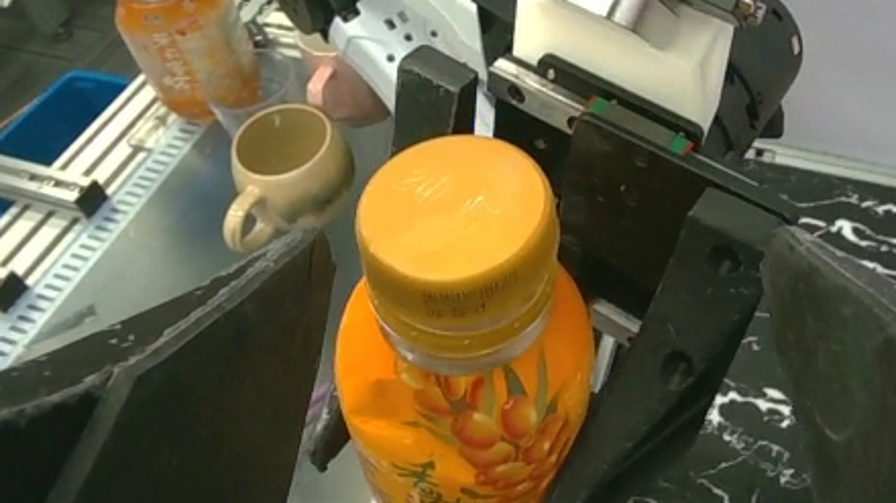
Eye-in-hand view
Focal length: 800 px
<question>Looking at the orange bottle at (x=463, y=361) and the orange cap at (x=457, y=225), which would measure shorter in length if you took a ruler to it?</question>
<answer>The orange cap</answer>
<question>Is the orange cap at (x=457, y=225) closer to the camera or farther from it than the beige mug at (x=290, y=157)?</question>
<answer>Closer</answer>
<question>In this photo, which way must the orange bottle travel vertically to reach the beige mug: up or down?</question>
<answer>Up</answer>
<question>The beige mug is where the orange bottle has to end up. Which way does it move, left or right?</question>
<answer>Left</answer>
<question>If the robot picked up the orange cap at (x=457, y=225), which way would it have to carry it in the image to reach the orange bottle, down or up?</question>
<answer>Down</answer>
